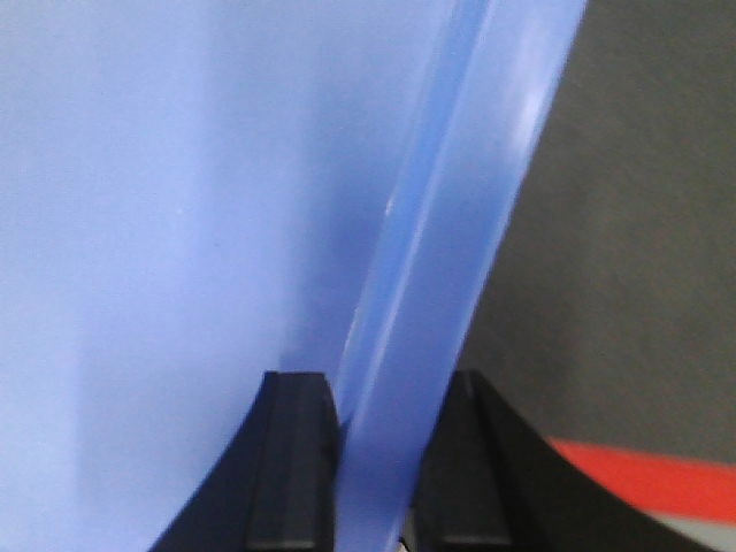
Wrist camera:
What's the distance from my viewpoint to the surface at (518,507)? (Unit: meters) 0.071
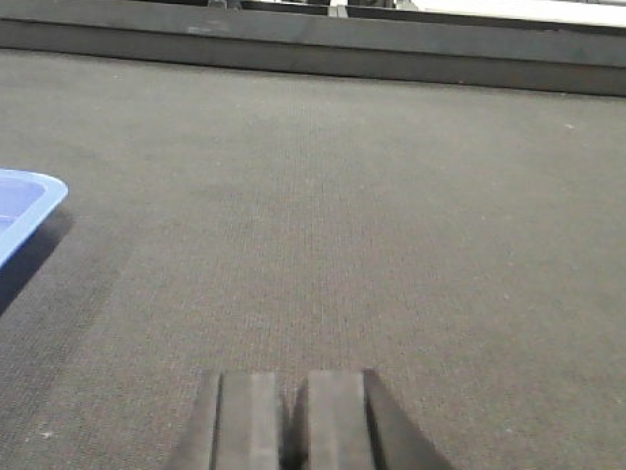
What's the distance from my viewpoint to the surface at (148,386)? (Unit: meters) 0.328
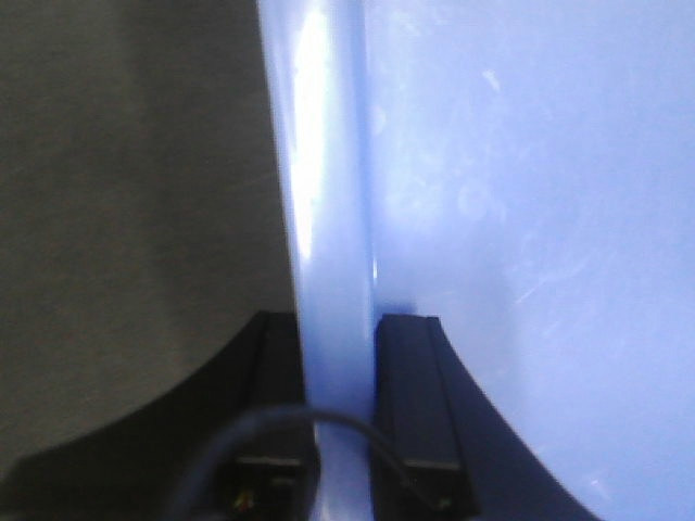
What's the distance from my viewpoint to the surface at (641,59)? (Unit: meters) 0.128
